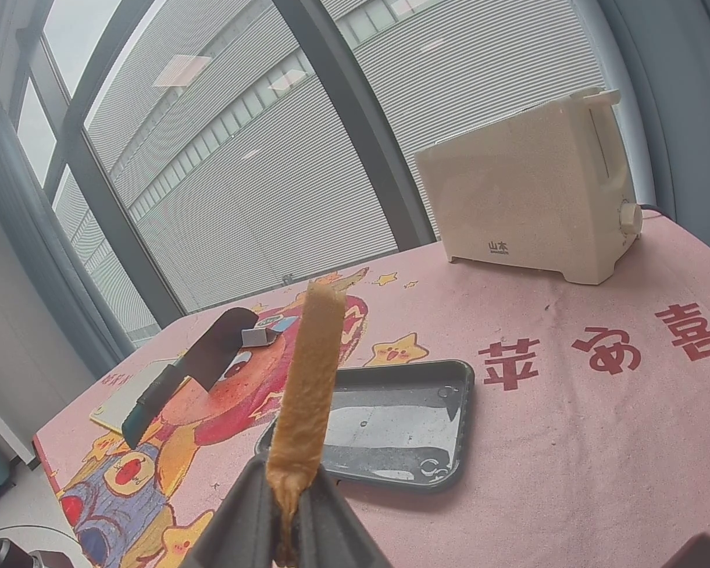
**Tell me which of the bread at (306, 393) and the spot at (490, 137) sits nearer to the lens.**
the bread at (306, 393)

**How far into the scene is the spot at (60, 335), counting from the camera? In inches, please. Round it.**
90 inches

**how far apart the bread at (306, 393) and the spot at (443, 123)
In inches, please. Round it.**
32 inches

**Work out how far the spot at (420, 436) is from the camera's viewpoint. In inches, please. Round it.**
7 inches

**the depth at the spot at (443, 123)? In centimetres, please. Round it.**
72 centimetres

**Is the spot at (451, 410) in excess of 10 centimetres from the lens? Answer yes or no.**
yes

